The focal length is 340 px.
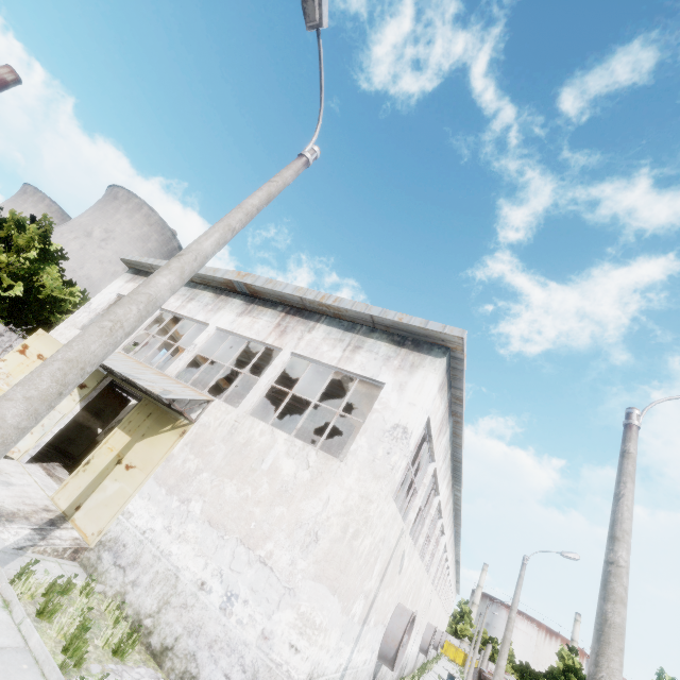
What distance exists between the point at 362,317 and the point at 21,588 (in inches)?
406

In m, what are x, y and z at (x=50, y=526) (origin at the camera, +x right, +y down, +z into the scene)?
(-7.83, 5.04, 9.20)

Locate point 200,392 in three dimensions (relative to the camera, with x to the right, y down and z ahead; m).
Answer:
(-4.79, 1.80, 11.66)

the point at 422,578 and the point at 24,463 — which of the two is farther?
the point at 422,578

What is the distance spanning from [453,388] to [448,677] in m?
39.1

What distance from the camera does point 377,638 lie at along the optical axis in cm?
1183

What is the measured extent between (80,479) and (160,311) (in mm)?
7942

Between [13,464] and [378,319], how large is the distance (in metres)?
13.3

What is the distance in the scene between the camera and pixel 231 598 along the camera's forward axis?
7.54 meters

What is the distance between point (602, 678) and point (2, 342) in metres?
26.1

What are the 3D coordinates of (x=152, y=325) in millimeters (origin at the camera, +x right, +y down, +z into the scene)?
(-11755, -899, 21312)

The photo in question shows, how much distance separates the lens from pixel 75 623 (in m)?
6.15

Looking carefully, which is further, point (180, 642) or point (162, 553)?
point (162, 553)

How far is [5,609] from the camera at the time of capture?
588cm

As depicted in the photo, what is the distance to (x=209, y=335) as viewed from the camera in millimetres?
13969

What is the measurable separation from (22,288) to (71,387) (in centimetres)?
2303

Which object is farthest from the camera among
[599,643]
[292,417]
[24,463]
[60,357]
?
[292,417]

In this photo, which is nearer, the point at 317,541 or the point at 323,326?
the point at 317,541

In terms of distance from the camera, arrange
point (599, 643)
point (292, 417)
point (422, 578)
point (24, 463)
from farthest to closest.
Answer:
1. point (292, 417)
2. point (422, 578)
3. point (24, 463)
4. point (599, 643)

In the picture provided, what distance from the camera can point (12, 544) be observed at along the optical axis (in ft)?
25.6

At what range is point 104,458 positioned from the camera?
36.1 ft

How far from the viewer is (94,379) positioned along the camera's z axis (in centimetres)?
1351

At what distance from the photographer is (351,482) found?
8516 mm
